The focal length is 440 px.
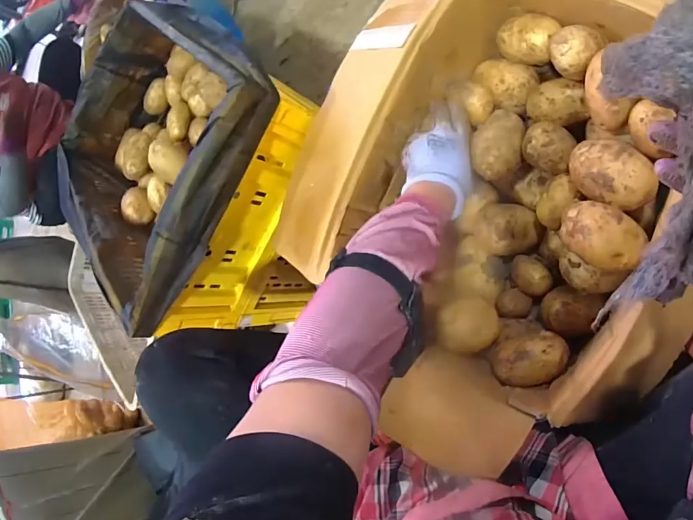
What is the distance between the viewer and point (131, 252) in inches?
29.01

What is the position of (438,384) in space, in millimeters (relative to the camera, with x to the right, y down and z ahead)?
(95, 135, 448)

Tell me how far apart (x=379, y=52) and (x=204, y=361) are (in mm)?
417

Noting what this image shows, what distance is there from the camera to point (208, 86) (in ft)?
2.455

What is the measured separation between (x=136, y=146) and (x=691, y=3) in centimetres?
93.1

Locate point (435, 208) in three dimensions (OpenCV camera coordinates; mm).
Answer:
(93, -54, 447)

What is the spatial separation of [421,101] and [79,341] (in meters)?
1.161

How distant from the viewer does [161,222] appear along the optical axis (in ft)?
1.747

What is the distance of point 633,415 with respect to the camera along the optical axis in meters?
0.389

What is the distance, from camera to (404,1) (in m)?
0.508

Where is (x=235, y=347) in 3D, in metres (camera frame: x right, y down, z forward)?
(-0.124, 0.094, 0.457)

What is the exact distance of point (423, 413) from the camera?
1.490ft

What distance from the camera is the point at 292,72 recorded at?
103.8cm

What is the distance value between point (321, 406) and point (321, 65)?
90.9 cm

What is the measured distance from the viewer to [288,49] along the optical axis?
1050 millimetres

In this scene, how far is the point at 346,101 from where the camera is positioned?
0.528 m

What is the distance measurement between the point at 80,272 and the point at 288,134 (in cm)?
95.1
